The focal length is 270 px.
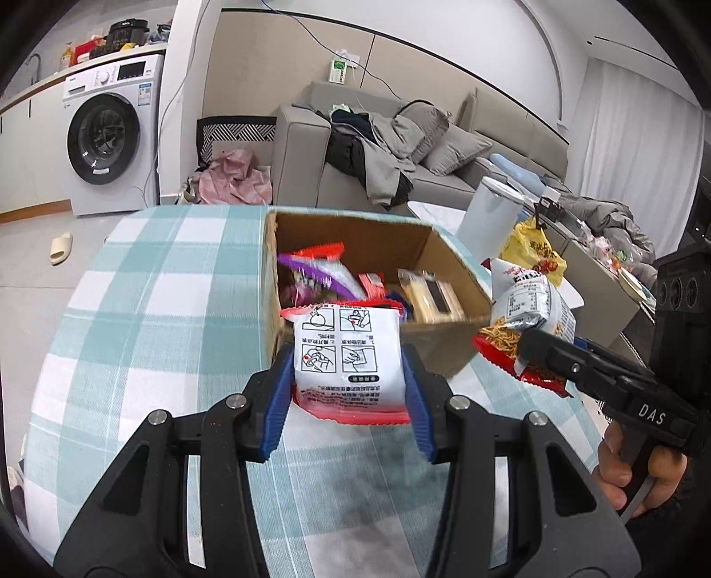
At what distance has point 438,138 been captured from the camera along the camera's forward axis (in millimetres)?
1879

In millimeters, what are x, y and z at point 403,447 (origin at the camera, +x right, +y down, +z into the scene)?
(57, 172, 240)

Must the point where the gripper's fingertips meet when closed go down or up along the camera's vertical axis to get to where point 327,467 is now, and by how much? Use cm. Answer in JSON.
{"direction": "down", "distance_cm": 14.7}

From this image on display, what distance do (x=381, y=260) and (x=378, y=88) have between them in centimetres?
237.0

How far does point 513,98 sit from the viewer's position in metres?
2.314

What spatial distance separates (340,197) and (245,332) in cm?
126.7

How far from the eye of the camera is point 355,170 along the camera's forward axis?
53.44 inches

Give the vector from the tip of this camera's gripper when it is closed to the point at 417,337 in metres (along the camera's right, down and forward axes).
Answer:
(0.060, 0.014, 0.100)

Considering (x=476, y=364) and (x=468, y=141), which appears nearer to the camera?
(x=476, y=364)

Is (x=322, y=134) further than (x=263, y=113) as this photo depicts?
No

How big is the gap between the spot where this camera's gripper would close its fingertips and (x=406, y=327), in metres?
0.104

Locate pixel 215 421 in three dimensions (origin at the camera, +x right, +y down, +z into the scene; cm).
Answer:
(-3.9, 4.1, 6.5)

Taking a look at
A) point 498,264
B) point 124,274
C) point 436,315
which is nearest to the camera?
point 498,264

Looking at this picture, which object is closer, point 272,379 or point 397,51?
point 272,379

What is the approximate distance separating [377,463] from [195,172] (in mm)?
2205

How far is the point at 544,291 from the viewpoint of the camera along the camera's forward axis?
0.548 ft

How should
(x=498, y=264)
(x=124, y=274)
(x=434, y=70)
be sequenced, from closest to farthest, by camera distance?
1. (x=498, y=264)
2. (x=124, y=274)
3. (x=434, y=70)

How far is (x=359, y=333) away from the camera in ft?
0.384

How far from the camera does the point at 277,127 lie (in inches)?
60.66

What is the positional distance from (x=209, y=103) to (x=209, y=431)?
7.883 ft

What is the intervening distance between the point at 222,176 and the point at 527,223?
192.7 cm

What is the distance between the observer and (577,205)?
182.7 centimetres

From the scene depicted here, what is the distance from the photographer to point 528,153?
2.733 metres

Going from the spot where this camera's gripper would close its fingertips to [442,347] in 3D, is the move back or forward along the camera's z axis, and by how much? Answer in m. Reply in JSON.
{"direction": "forward", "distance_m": 0.128}

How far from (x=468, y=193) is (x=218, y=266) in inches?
73.68

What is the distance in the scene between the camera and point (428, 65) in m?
1.948

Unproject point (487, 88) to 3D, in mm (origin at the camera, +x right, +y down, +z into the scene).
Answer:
(1569, -2158, 2203)
